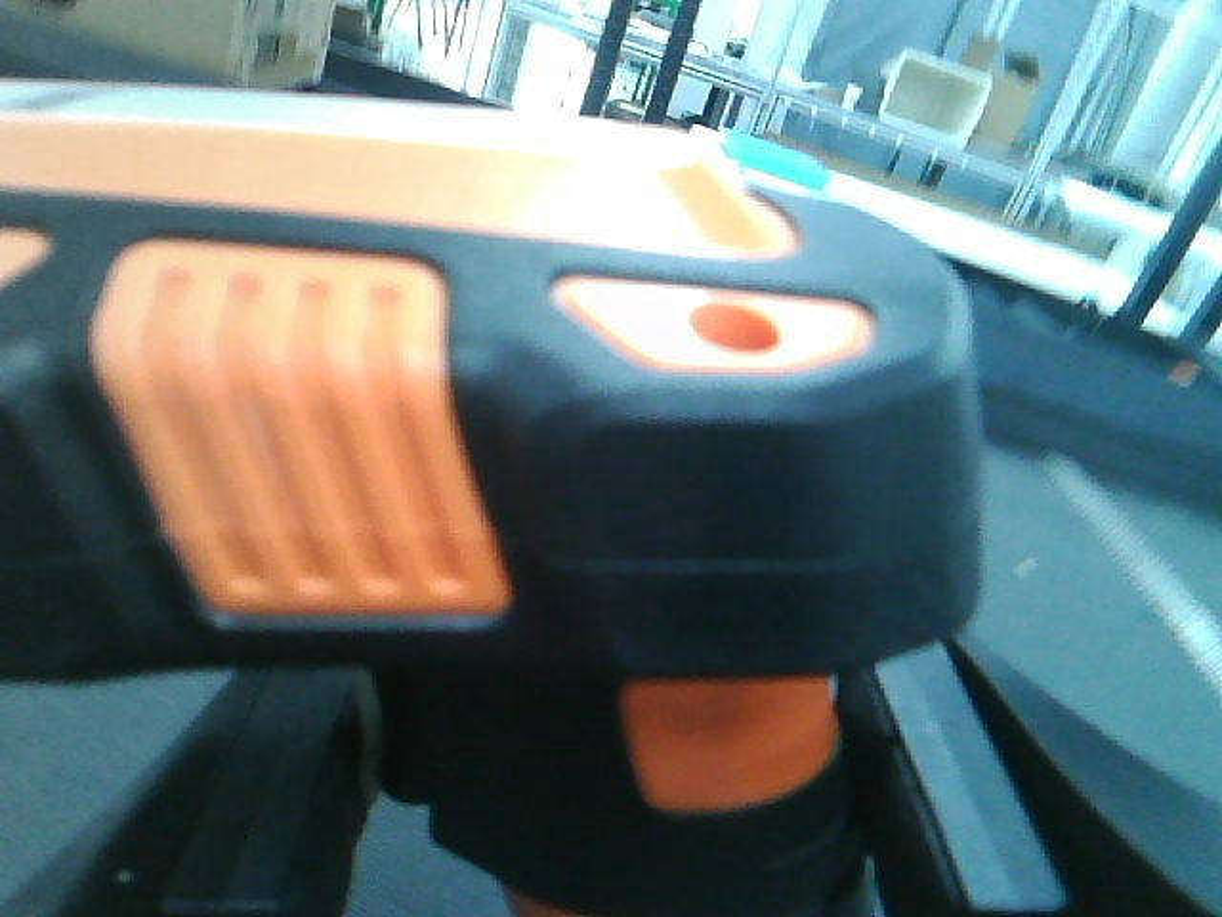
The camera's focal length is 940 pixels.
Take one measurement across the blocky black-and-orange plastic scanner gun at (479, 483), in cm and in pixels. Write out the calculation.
Actual size ~ 7.1 cm
Edges: (455, 848), (504, 114)
Size in pixels = sqrt((504 - 455)**2 + (848 - 114)**2) = 736 px
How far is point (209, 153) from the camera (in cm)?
7.0
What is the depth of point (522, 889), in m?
0.091
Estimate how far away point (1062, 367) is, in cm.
74.9
